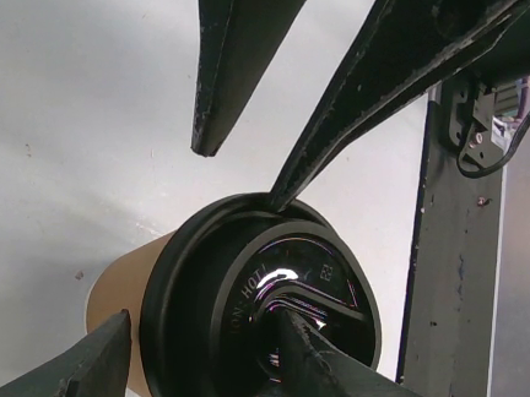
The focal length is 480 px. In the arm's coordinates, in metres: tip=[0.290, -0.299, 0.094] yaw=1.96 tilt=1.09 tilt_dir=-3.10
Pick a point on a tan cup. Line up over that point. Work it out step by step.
Tan cup: at (119, 289)
Where the gripper would land: (200, 325)
Offset right in the image ≈ -0.009 m
Offset up in the image ≈ 0.013 m
Image right, in the arm's axes = (cos(yaw), sin(yaw)) = (cos(1.96), sin(1.96)) = (-0.379, 0.925)
Image up, in the arm's axes = (-sin(yaw), cos(yaw)) = (-0.925, -0.379)
Move = offset right · image right + offset up · image up = -0.009 · (-0.379, 0.925) + 0.013 · (-0.925, -0.379) = (-0.009, -0.013) m
Goal = tip + move = (0.290, -0.299) + (-0.009, -0.013) = (0.281, -0.312) m
Distance to move = √((-0.009)² + (-0.013)²) = 0.016 m
Already lined up (within 0.02 m)? 0.016 < 0.02, so yes
